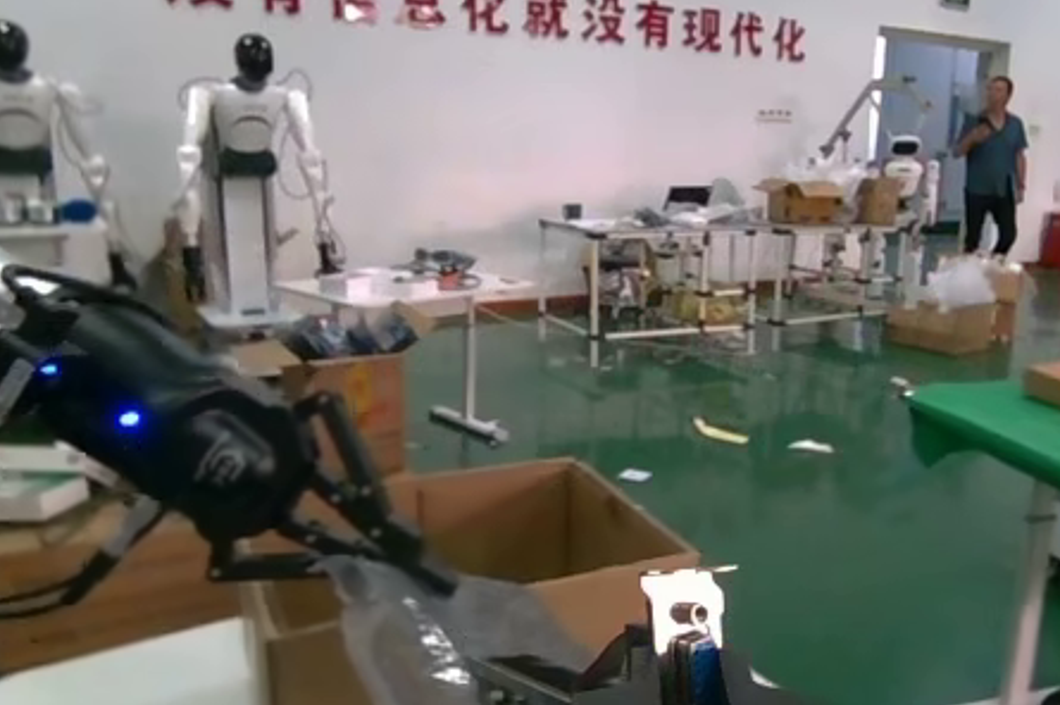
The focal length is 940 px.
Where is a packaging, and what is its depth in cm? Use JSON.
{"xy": [796, 201], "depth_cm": 484.0}
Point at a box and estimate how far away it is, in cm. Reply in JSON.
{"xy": [549, 527], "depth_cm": 89.0}
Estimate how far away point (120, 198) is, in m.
4.594
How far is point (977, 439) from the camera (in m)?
1.573
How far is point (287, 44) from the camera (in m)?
4.843
